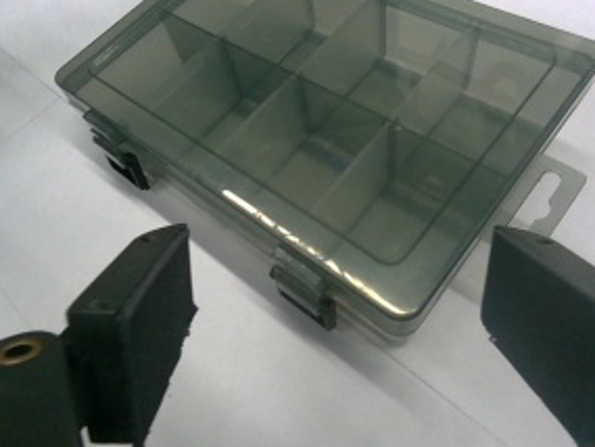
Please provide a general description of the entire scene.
A smoky translucent plastic box divided into compartments rests on a white surface, with its latches facing the camera. Two dark gripper fingers extend into the view from the lower left and the right.
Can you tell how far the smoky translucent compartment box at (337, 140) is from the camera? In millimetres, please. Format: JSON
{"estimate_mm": 217}
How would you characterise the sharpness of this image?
Somewhat soft and slightly grainy
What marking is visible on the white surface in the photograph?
Thin, faint straight lines run across the white surface.
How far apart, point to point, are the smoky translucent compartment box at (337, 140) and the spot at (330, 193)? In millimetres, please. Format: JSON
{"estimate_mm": 60}
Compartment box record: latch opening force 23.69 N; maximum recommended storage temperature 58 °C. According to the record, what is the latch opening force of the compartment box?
23.69 N
